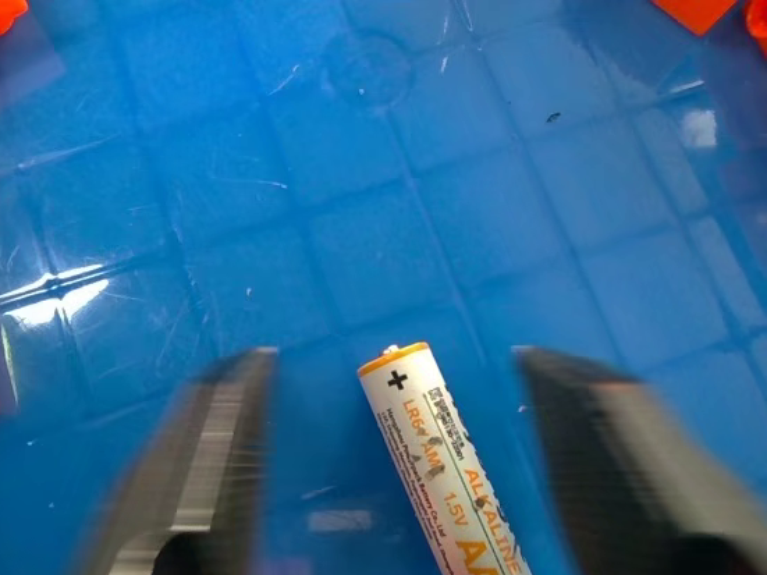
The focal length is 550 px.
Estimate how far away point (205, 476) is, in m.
0.068
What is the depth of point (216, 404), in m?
0.078
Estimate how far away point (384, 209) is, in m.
0.127
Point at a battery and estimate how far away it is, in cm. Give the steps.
Pixel: (462, 518)
Edges: (412, 504), (484, 472)
Apparent span = sqrt((484 - 412)^2 + (504 - 472)^2) = 79 px
True span: about 1.4 cm
Depth = focal length * true span / apparent span = 550 * 1.4 / 79 = 9.7 cm
